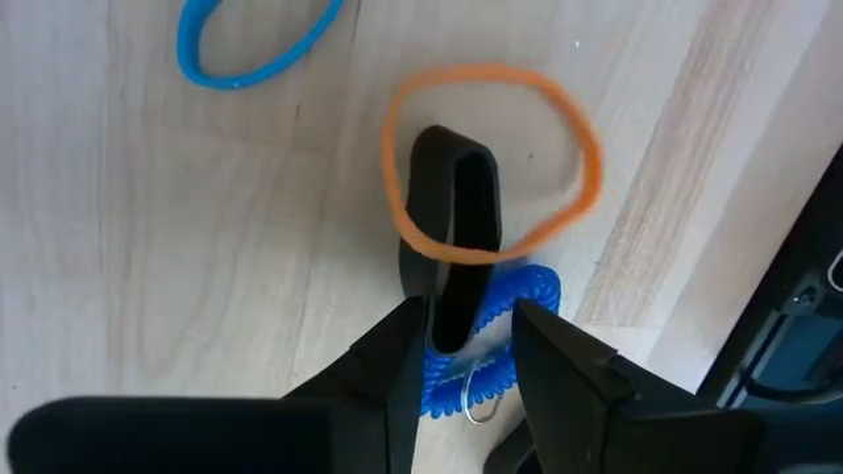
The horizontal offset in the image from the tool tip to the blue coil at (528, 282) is 0.022 m right.
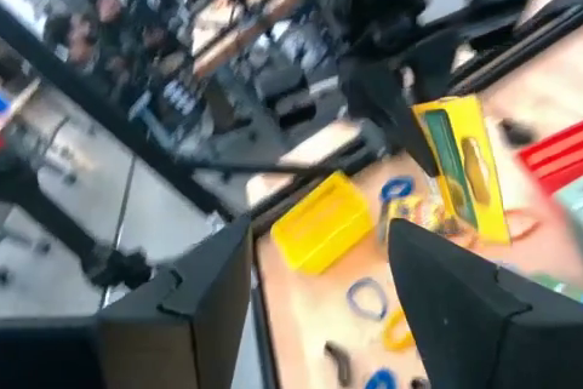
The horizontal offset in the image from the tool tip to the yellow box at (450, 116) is 0.073 m right.
